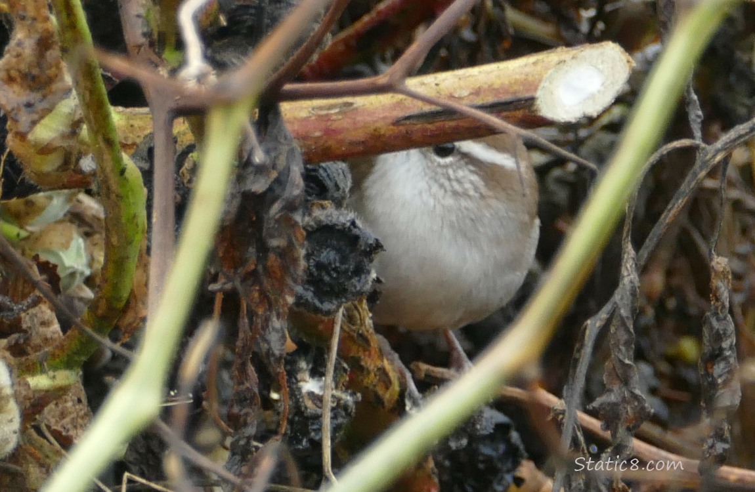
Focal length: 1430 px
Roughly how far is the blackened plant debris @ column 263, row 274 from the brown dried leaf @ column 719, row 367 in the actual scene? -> 0.116 m
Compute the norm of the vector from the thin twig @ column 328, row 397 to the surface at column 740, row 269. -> 0.261 m
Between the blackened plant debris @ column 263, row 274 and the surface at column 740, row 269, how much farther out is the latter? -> 0.272 m
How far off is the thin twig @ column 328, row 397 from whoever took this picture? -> 0.405 m
